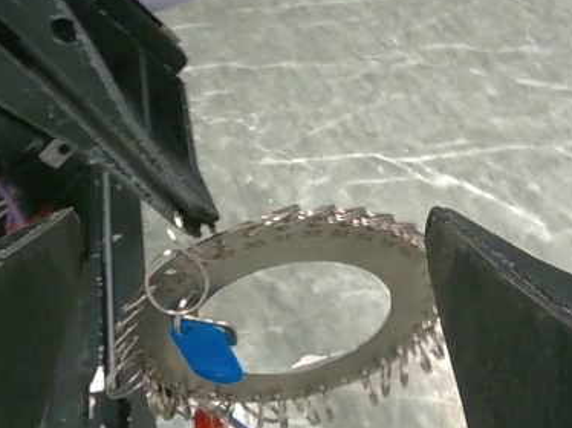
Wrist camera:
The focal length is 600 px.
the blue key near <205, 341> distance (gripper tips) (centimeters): 10.9
